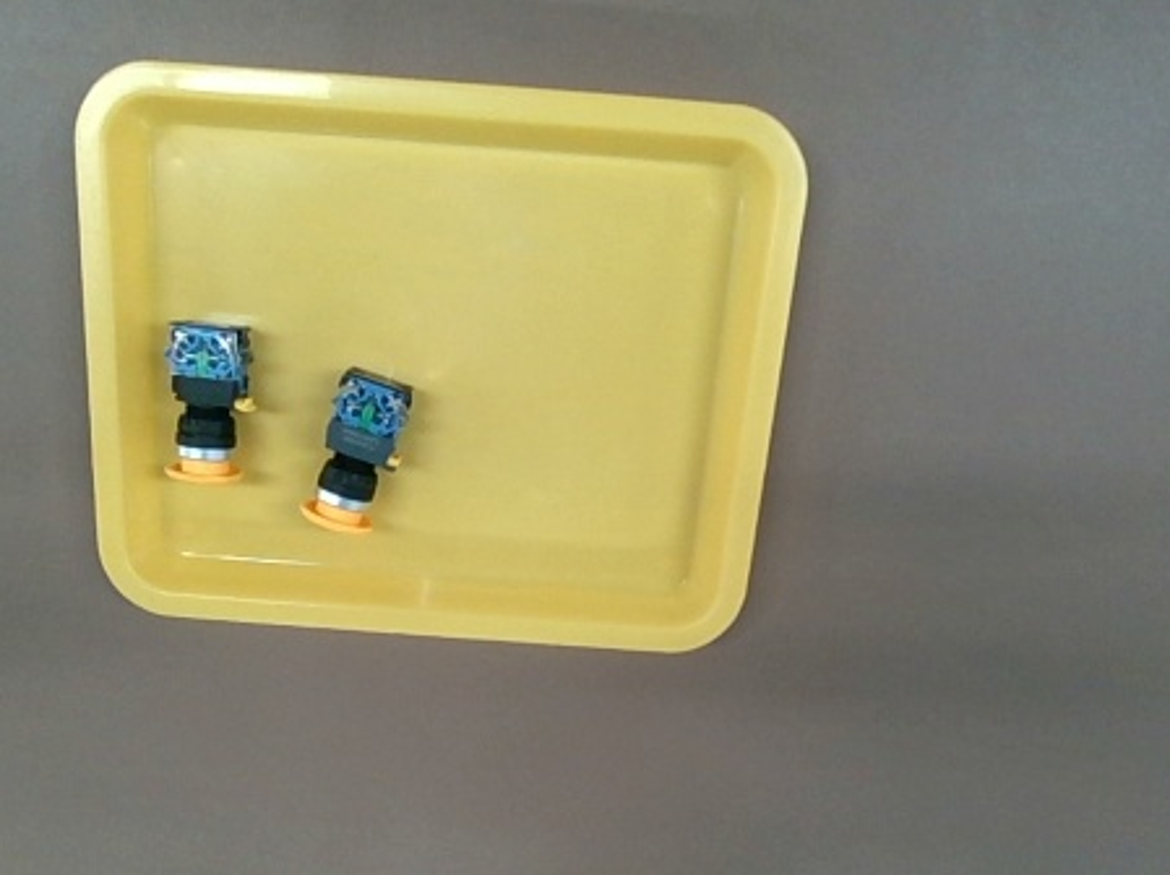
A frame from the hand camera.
narrower than 50 cm, the yellow tray?
yes
What's the depth of the yellow tray in this frame? No need to be exact. Tell me briefly.
Around 49 cm.
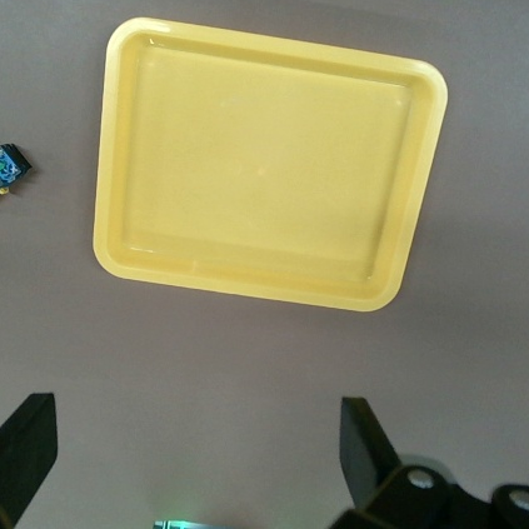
What's the depth of the yellow tray in this frame? No need to be exact. Tell me briefly.
Around 51 cm.
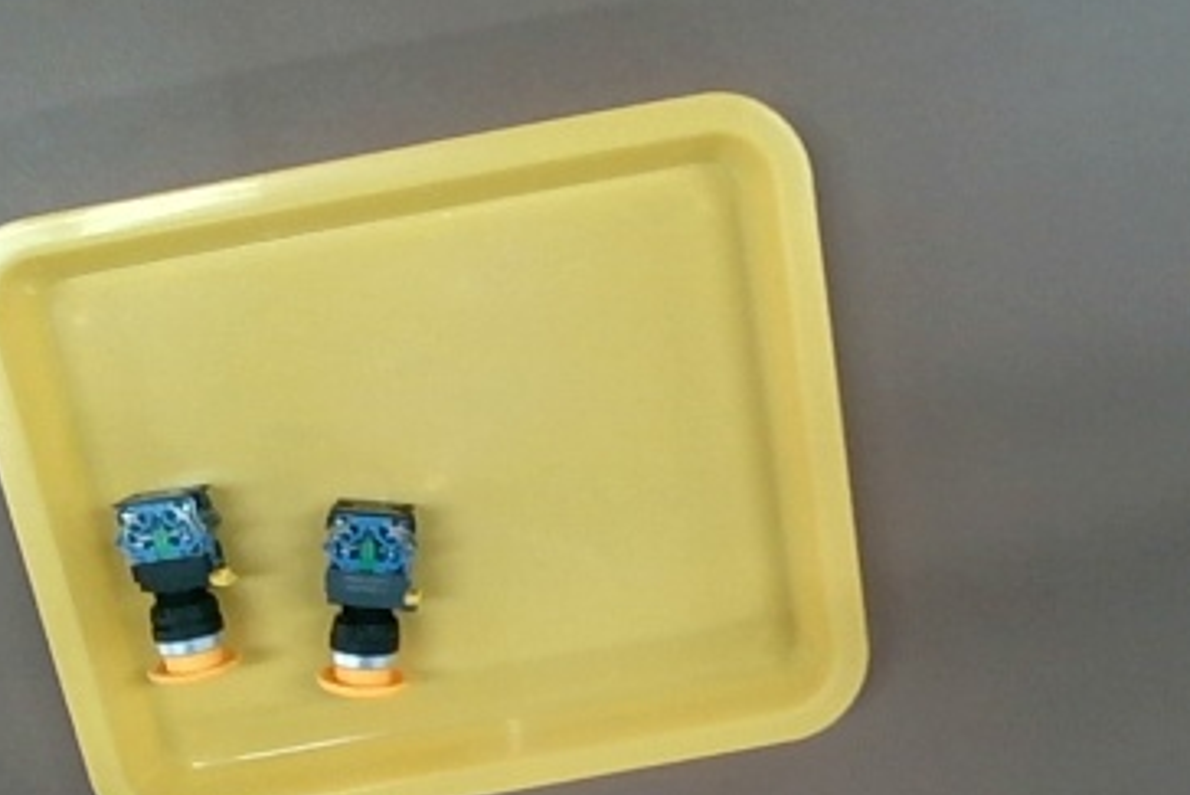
What's the depth of the yellow tray in this frame? No need to be exact. Tell me briefly.
Around 52 cm.
